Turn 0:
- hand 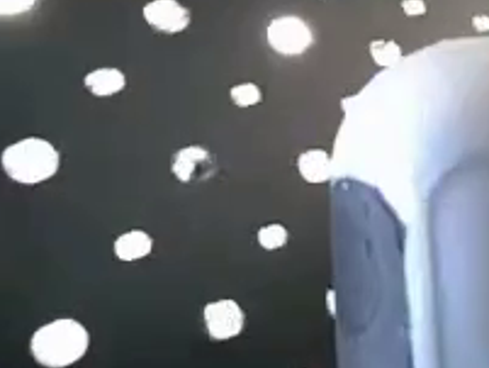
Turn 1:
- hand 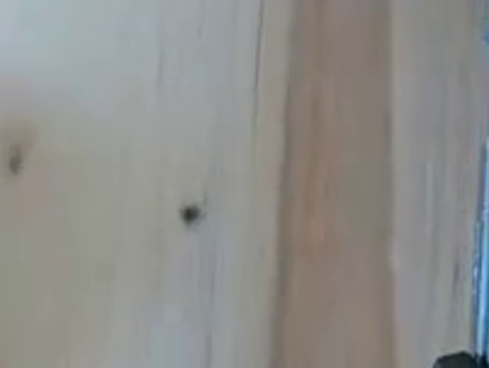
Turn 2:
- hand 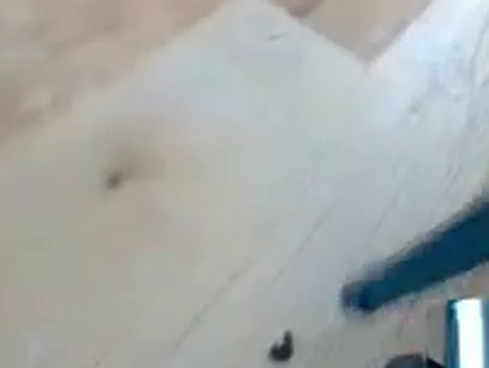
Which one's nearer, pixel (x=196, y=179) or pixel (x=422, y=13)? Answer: pixel (x=196, y=179)
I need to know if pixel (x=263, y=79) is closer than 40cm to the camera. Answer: yep
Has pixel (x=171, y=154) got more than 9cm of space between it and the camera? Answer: yep
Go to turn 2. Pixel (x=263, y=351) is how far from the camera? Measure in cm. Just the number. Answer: 16.7
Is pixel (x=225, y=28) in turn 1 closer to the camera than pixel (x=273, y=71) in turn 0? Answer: nope
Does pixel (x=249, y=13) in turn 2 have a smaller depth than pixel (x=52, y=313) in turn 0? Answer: nope
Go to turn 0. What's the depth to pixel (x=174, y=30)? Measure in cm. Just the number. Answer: 14.0
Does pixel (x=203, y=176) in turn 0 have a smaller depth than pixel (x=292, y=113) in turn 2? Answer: yep
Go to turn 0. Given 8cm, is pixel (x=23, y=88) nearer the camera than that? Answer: nope
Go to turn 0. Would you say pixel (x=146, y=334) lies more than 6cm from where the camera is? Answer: yep
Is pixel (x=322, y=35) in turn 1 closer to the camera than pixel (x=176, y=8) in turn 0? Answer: nope
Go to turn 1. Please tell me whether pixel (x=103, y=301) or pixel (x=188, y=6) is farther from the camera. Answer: pixel (x=188, y=6)
